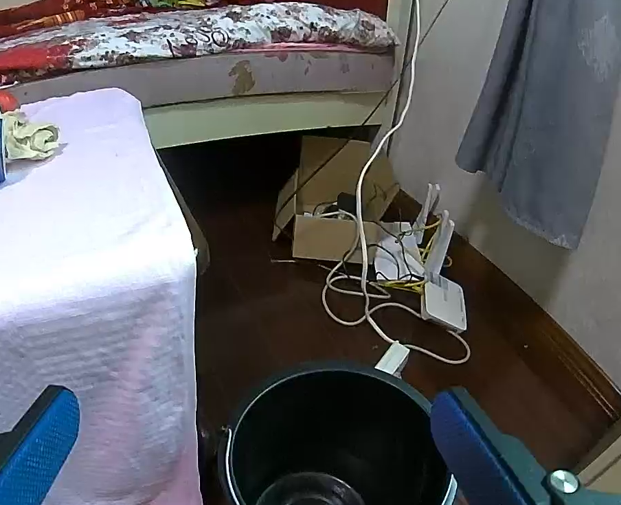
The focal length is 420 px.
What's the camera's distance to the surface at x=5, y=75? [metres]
0.594 m or so.
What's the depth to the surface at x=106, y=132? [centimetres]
Its depth is about 47.2 cm.
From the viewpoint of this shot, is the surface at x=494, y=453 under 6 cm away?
no
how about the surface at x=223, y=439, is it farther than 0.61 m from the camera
no
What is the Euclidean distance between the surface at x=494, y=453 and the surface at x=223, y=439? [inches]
Estimated: 13.9 in.
